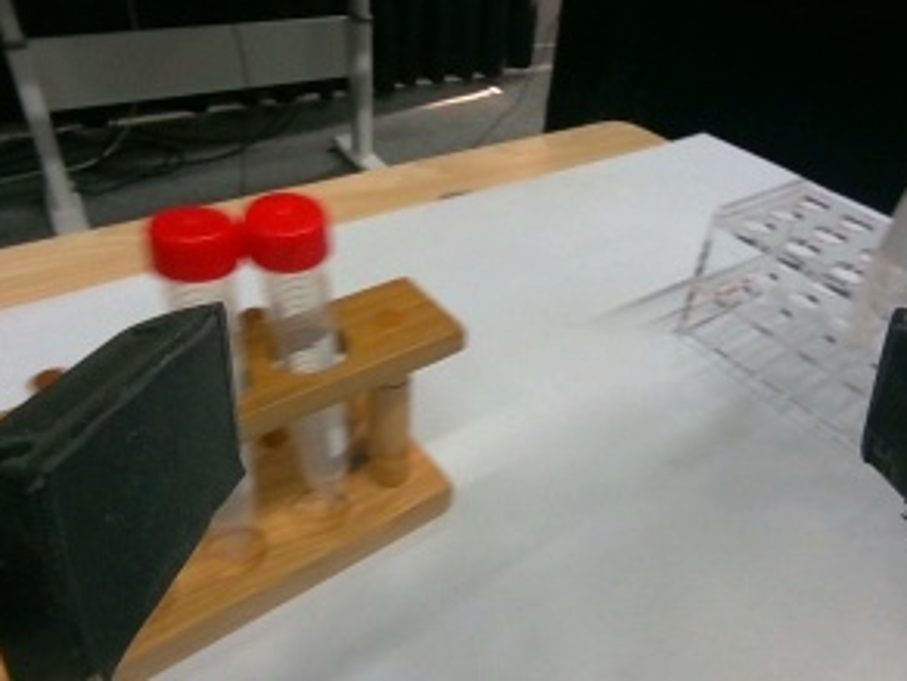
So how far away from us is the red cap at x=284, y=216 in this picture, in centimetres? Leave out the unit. 16.1
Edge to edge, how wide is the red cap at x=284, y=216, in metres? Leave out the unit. 0.018
